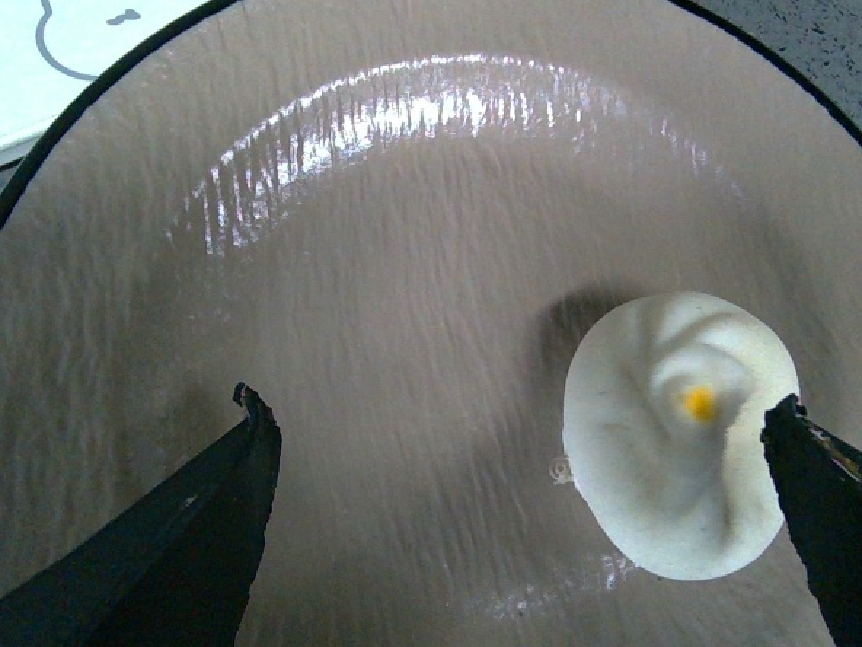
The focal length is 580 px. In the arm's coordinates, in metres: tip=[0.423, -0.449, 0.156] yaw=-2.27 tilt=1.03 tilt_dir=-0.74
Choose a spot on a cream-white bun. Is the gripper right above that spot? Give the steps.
Cream-white bun: at (674, 381)
Going straight down, the gripper lands at: (489, 476)
Gap right in the picture ≈ 0.034 m
Gap up in the picture ≈ 0.013 m
Picture right, in the arm's axes = (cos(yaw), sin(yaw)) = (cos(-2.27), sin(-2.27)) = (-0.644, -0.765)
Picture up, in the arm's axes = (-sin(yaw), cos(yaw)) = (0.765, -0.644)
Move = gap right · picture right + gap up · picture up = 0.034 · (-0.644, -0.765) + 0.013 · (0.765, -0.644) = (-0.012, -0.034) m
Goal = tip + move = (0.423, -0.449) + (-0.012, -0.034) = (0.411, -0.483) m
Distance to move = √((-0.012)² + (-0.034)²) = 0.036 m
Lined up (within 0.02 m)? 0.036 ≥ 0.02, so no
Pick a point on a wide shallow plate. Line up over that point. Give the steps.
Wide shallow plate: at (367, 195)
Going straight down, the gripper lands at: (489, 476)
Gap right in the picture ≈ -0.033 m
Gap up in the picture ≈ 0.067 m
Picture right, in the arm's axes = (cos(yaw), sin(yaw)) = (cos(-2.27), sin(-2.27)) = (-0.644, -0.765)
Picture up, in the arm's axes = (-sin(yaw), cos(yaw)) = (0.765, -0.644)
Move = gap right · picture right + gap up · picture up = -0.033 · (-0.644, -0.765) + 0.067 · (0.765, -0.644) = (0.073, -0.018) m
Goal = tip + move = (0.423, -0.449) + (0.073, -0.018) = (0.496, -0.467) m
Distance to move = √(0.073² + (-0.018)²) = 0.075 m
Lined up before moving (within 0.02 m)? 0.075 ≥ 0.02, so no
